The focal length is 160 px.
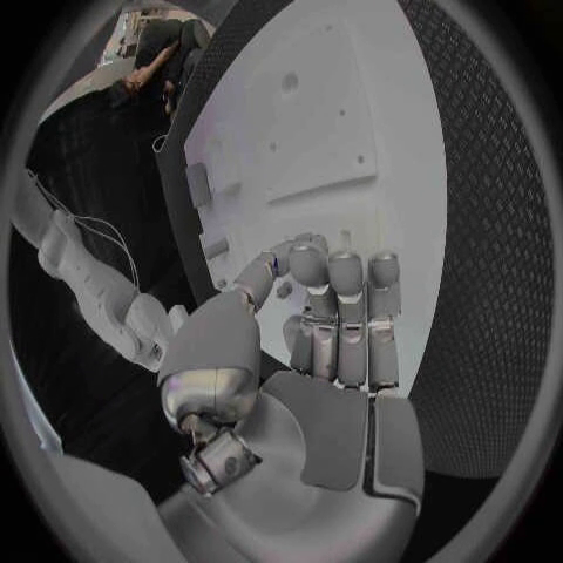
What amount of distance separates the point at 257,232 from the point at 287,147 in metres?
0.094

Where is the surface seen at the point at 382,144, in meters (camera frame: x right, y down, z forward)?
(0.069, -0.077, 0.084)

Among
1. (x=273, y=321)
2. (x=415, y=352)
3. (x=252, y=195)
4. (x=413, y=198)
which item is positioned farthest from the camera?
(x=273, y=321)

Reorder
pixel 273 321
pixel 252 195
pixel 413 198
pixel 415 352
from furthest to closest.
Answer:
pixel 273 321, pixel 252 195, pixel 415 352, pixel 413 198

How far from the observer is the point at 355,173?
0.098 m

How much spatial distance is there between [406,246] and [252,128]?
0.565 feet

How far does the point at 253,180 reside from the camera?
167 mm

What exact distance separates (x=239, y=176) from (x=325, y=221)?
0.120 metres

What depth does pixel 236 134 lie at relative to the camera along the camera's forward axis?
15.7 centimetres

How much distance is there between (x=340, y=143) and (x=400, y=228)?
2.61 inches

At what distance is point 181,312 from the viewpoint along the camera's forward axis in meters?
0.263

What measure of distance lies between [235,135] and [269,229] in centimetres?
10.6

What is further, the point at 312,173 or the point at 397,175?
the point at 312,173

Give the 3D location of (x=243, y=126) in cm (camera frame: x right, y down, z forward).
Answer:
(-4.8, -14.3, 14.6)

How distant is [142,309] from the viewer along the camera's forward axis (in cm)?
20.2

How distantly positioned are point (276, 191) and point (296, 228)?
0.036m

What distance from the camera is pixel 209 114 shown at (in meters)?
0.174

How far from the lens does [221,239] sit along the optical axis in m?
0.247

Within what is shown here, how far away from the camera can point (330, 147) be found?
0.102 metres

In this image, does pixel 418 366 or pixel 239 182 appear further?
pixel 239 182

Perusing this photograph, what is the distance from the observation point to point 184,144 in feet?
0.817

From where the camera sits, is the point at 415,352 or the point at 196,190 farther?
the point at 196,190

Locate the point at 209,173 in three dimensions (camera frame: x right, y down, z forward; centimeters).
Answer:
(-11.2, -12.8, 19.9)
